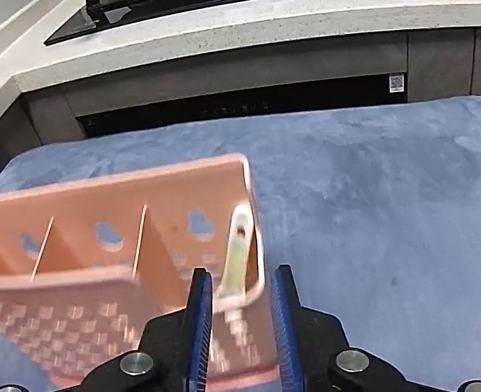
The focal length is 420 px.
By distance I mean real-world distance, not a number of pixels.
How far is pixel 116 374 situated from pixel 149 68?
0.65 meters

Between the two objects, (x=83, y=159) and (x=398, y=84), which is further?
(x=398, y=84)

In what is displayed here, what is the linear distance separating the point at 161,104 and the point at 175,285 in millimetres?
498

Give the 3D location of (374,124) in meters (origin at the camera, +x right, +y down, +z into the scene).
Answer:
(0.146, -0.077, 0.437)

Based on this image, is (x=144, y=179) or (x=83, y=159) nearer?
(x=144, y=179)

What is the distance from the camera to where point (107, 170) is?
18.66 inches

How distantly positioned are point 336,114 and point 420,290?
237 mm

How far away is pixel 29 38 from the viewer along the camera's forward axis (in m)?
0.82

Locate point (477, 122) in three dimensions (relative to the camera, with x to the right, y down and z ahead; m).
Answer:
(0.260, -0.078, 0.406)

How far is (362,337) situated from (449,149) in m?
0.22

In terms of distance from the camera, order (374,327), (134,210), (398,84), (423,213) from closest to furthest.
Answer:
(134,210) → (374,327) → (423,213) → (398,84)

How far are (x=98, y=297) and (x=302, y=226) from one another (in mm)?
212

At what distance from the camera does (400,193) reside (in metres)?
0.36

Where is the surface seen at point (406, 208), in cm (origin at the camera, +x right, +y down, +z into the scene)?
(14.4, 1.2, 34.8)

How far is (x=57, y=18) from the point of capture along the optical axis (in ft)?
2.92

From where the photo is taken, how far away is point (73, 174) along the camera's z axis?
1.595 ft

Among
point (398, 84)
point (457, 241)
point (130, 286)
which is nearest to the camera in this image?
point (130, 286)

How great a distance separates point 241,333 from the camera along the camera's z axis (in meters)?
0.22

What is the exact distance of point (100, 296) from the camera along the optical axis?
0.606ft

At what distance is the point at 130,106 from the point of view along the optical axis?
71.2 cm

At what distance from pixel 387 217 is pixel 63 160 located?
39.4 centimetres

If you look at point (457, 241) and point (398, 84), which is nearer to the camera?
point (457, 241)

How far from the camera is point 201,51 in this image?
62.0cm
